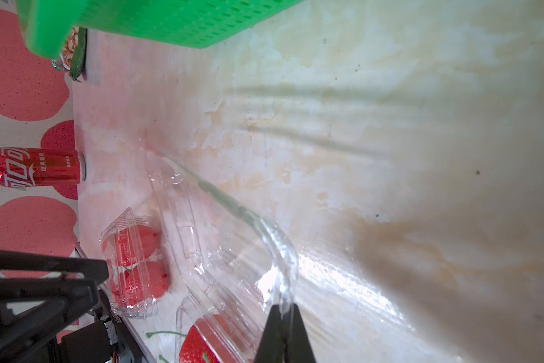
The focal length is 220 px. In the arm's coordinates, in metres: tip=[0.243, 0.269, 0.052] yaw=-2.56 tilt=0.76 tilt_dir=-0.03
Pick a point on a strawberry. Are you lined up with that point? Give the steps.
Strawberry: pixel (195, 347)
Spot straight below the gripper: (325, 285)
Offset right in the picture ≈ -0.086 m
Offset up in the picture ≈ -0.057 m
Picture right, in the arm's axes = (cos(yaw), sin(yaw)) = (cos(-2.56), sin(-2.56)) = (-0.836, -0.549)
Picture up, in the arm's axes = (-sin(yaw), cos(yaw)) = (0.549, -0.836)
Move = offset right × picture right + offset up × picture up = -0.086 × (-0.836, -0.549) + (-0.057) × (0.549, -0.836) = (0.041, 0.095) m
Goal = tip + move = (0.243, 0.269) + (0.041, 0.095) = (0.284, 0.364) m
Distance to move = √(0.041² + 0.095²) = 0.103 m
Lined up (within 0.02 m)? 0.103 ≥ 0.02, so no
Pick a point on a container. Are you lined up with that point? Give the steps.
Container: pixel (195, 23)
Spot straight below the gripper: (325, 285)
Offset right in the picture ≈ -0.063 m
Offset up in the picture ≈ 0.139 m
Picture right, in the arm's axes = (cos(yaw), sin(yaw)) = (cos(-2.56), sin(-2.56)) = (-0.836, -0.549)
Picture up, in the arm's axes = (-sin(yaw), cos(yaw)) = (0.549, -0.836)
Move = offset right × picture right + offset up × picture up = -0.063 × (-0.836, -0.549) + 0.139 × (0.549, -0.836) = (0.129, -0.082) m
Goal = tip + move = (0.243, 0.269) + (0.129, -0.082) = (0.372, 0.187) m
Distance to move = √(0.129² + (-0.082)²) = 0.153 m
Lined up (within 0.02 m)? 0.153 ≥ 0.02, so no
